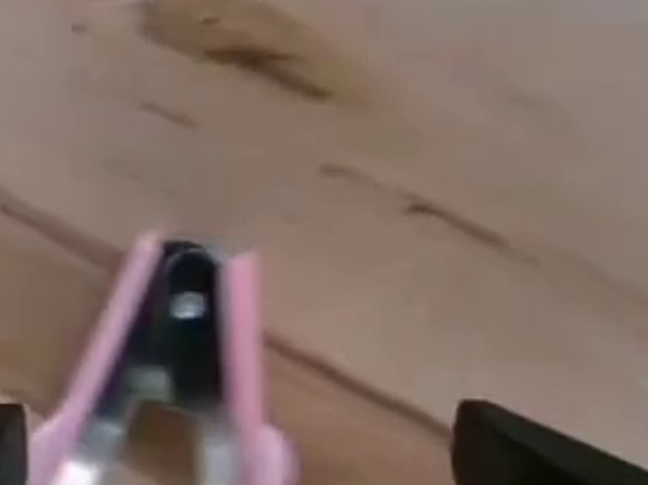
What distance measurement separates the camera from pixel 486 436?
0.100 meters

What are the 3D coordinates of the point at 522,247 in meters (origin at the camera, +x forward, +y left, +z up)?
(0.131, -0.031, -0.001)

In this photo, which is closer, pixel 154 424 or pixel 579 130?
pixel 579 130

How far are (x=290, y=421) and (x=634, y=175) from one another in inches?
2.76

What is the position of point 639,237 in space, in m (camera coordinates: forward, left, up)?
(0.129, -0.047, 0.000)

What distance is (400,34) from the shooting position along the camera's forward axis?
0.394ft

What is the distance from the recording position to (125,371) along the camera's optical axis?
130mm

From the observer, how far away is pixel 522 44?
12.0cm

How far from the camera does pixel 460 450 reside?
0.110m

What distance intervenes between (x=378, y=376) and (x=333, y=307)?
16 mm

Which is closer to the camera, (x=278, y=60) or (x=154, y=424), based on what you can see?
(x=278, y=60)

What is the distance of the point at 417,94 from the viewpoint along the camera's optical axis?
0.404 ft

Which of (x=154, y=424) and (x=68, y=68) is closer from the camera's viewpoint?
(x=68, y=68)

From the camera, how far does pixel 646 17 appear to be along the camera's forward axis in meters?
0.118

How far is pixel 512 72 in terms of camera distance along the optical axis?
0.398 ft

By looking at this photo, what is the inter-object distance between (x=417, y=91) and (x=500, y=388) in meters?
0.053

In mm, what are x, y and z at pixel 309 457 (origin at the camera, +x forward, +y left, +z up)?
(148, 3, -41)

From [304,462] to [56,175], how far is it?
7.1cm

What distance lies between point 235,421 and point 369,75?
0.061 metres

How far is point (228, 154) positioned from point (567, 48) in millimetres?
52

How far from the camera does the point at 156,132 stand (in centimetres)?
12.7
